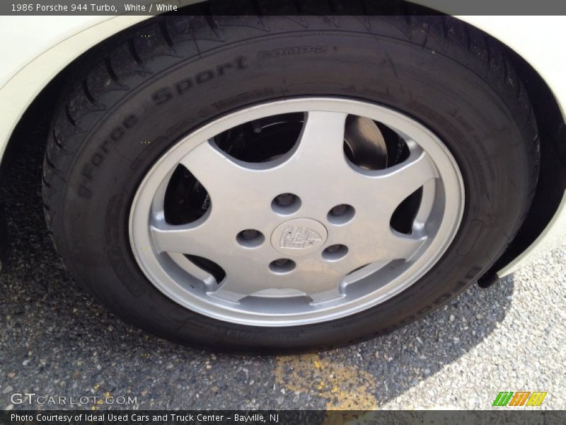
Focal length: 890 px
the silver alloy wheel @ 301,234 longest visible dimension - 17.4 in
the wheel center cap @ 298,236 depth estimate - 46.6 in
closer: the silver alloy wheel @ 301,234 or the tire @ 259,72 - the tire
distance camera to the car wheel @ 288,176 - 43.9 in
